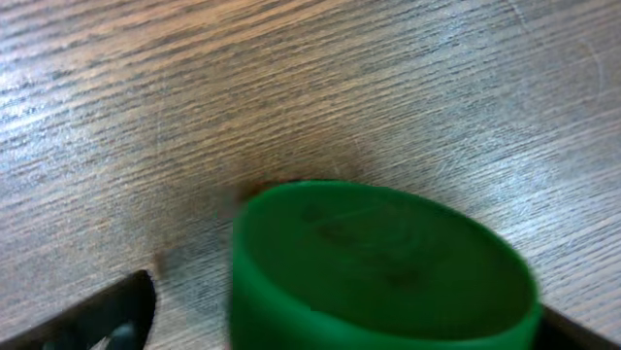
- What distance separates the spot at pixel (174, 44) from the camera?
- 8 cm
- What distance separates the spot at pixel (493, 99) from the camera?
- 11 cm
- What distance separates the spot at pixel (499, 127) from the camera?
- 11 cm
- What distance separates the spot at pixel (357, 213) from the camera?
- 10 cm
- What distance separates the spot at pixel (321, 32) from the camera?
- 9 cm
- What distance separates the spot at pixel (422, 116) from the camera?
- 10 cm
